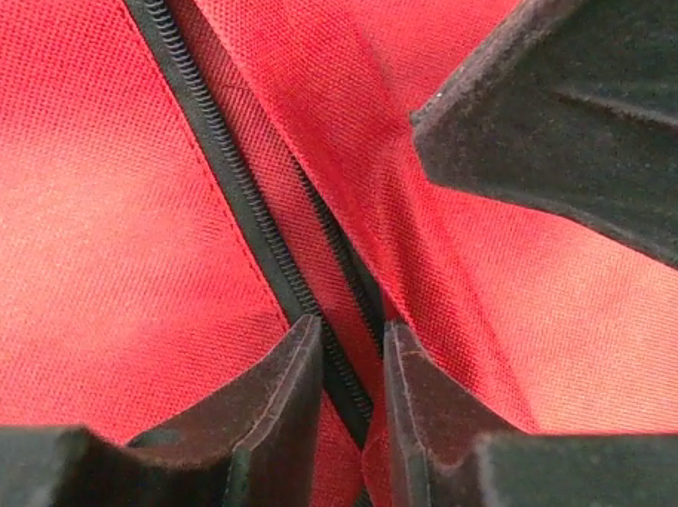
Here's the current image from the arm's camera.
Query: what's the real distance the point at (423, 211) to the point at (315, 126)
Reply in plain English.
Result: The real-world distance between the point at (423, 211) and the point at (315, 126) is approximately 3.6 cm.
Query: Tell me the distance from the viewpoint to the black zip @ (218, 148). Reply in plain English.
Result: Looking through the camera, the black zip @ (218, 148) is about 14.1 cm away.
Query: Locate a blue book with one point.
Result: I'd need a view that shows the blue book, and this one doesn't.
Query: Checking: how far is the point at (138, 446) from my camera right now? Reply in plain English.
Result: The camera is separated from the point at (138, 446) by 7.3 cm.
